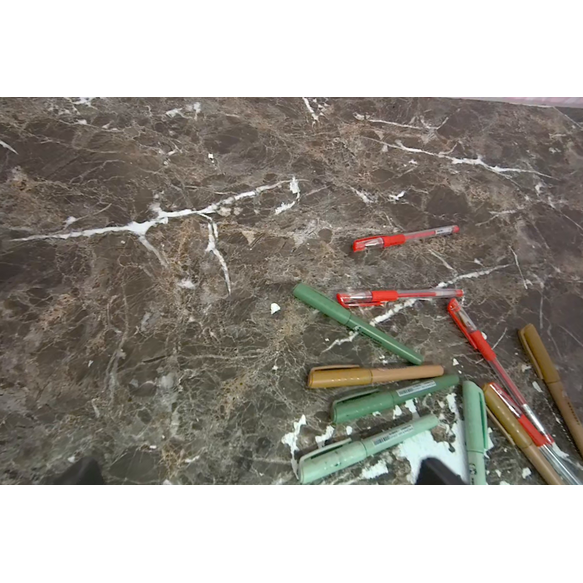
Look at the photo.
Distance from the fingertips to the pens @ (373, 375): 22.6 centimetres.
